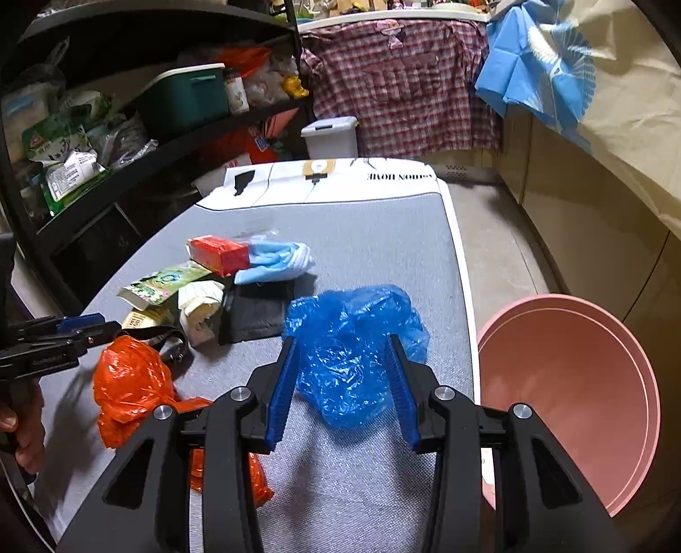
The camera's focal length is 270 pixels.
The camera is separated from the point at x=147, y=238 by 53 centimeters.
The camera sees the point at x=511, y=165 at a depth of 77 centimeters.
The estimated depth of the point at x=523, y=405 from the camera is 6 centimeters.
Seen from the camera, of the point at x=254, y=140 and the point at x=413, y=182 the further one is the point at x=254, y=140.
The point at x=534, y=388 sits 29 centimeters from the camera.
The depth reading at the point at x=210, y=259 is 26 centimeters.
